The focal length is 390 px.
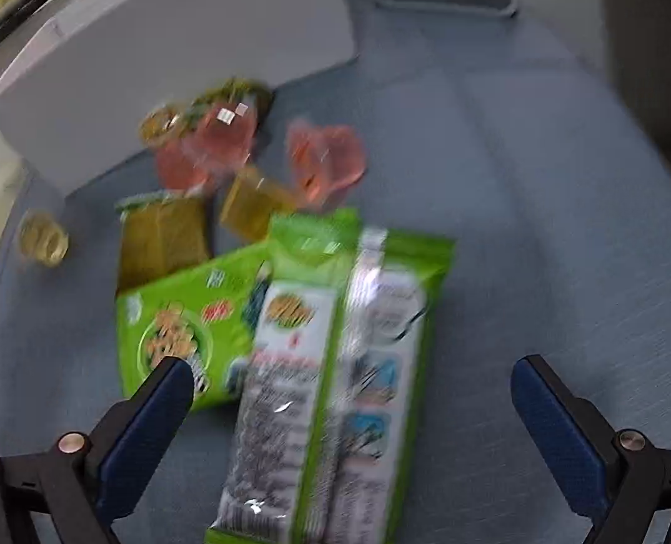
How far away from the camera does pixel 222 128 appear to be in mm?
213

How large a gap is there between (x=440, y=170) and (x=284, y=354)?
13.0cm

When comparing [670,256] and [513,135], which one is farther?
[513,135]

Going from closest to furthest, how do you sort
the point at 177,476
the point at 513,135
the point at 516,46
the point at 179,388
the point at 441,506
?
the point at 179,388 < the point at 441,506 < the point at 177,476 < the point at 513,135 < the point at 516,46

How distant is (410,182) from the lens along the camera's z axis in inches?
7.93

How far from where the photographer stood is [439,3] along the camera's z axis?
0.893 ft

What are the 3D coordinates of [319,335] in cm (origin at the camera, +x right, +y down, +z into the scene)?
(-0.6, 2.4, 14.2)

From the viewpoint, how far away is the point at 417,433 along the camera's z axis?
147mm

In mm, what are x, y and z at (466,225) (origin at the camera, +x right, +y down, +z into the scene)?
(65, -23, 183)

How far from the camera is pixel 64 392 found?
19.3 cm

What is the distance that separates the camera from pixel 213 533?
127mm

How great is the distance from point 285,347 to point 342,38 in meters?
0.225

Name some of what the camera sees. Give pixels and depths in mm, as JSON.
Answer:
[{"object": "white box", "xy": [186, 24], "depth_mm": 199}, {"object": "flat green bag", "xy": [180, 317], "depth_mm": 176}, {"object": "long green packet", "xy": [337, 392], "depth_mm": 135}]

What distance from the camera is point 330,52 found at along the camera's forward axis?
0.253 metres

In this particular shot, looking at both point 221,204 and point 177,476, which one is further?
point 221,204

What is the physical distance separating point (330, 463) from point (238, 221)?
126 mm

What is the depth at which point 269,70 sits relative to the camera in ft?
0.827

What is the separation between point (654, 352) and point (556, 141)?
0.133 meters
